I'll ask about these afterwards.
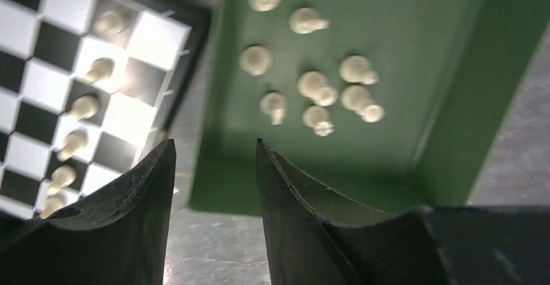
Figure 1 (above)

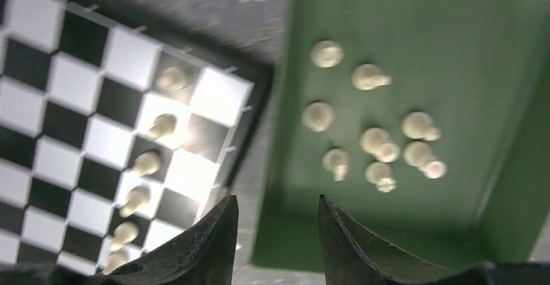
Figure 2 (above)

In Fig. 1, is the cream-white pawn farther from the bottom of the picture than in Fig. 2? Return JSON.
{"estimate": "yes"}
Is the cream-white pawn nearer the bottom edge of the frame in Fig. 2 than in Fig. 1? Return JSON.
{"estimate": "yes"}
